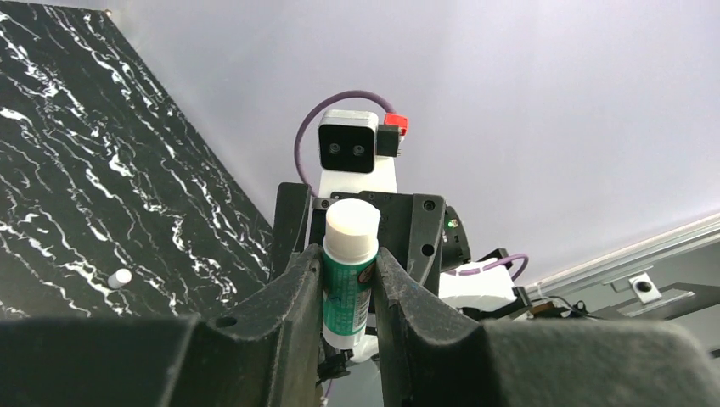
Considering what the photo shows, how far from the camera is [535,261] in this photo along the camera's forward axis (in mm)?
832

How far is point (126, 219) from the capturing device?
546 millimetres

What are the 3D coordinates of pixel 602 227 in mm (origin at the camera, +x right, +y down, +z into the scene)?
(527, 44, 768)

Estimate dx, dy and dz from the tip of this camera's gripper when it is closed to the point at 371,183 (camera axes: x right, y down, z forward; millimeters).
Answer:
(16, -36, 131)

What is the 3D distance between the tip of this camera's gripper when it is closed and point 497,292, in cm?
39.0

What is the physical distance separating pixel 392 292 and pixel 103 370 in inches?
2.79

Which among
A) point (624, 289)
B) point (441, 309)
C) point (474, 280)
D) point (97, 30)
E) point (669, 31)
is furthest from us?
point (624, 289)

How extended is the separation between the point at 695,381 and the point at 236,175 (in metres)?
0.86

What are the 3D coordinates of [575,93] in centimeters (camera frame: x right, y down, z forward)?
(40.4, -20.7, 66.2)

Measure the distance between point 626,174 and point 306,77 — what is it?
2.175 ft

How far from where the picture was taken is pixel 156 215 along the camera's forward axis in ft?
1.96

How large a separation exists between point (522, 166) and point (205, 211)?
63.3cm

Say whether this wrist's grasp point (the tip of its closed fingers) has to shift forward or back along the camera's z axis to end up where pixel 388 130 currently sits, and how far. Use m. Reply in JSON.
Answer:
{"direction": "forward", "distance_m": 0.113}

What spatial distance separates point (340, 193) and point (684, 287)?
0.86m

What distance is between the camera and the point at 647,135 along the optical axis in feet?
2.20

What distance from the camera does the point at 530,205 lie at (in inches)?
30.49

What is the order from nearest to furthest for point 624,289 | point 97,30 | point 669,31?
1. point 669,31
2. point 97,30
3. point 624,289

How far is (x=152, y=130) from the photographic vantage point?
2.235 ft

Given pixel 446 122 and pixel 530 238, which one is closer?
pixel 446 122

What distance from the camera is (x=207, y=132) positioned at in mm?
811

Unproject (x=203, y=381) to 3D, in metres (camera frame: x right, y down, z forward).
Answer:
(-0.016, 0.018, 0.038)

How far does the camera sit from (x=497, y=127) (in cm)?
71.5

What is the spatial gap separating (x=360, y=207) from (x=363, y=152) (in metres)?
0.15

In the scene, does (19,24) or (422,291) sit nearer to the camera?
(422,291)

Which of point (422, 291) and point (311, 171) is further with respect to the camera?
point (311, 171)

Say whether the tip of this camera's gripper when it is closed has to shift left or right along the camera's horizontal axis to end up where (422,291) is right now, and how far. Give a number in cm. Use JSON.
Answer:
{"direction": "right", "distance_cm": 2.0}

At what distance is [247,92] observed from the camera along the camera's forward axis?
0.78 metres
